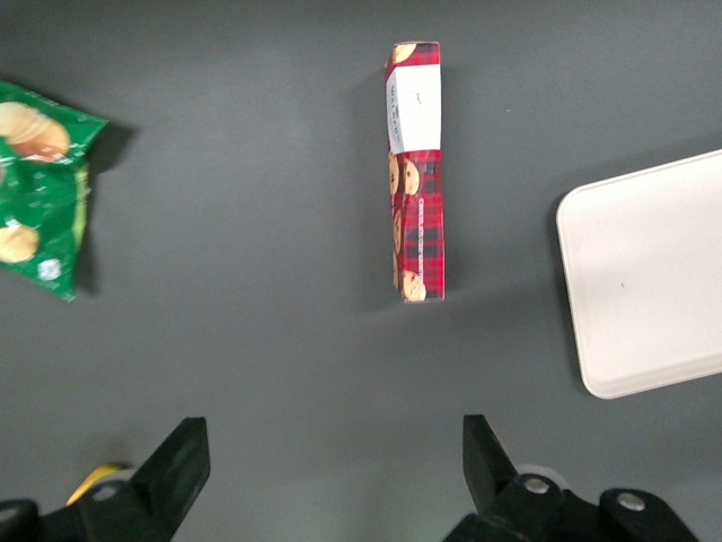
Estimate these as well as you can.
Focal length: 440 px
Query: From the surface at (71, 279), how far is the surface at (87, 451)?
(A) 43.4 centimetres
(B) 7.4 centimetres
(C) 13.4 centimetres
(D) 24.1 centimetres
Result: D
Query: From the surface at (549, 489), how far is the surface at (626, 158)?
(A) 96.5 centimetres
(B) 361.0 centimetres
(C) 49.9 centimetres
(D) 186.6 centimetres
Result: C
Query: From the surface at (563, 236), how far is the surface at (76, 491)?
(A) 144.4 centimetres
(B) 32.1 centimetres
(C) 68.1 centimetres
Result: C
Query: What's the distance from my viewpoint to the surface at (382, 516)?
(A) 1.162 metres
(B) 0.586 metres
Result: B
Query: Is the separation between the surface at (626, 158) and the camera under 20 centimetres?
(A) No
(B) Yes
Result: A
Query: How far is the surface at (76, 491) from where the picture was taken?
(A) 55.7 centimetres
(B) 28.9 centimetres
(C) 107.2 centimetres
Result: A
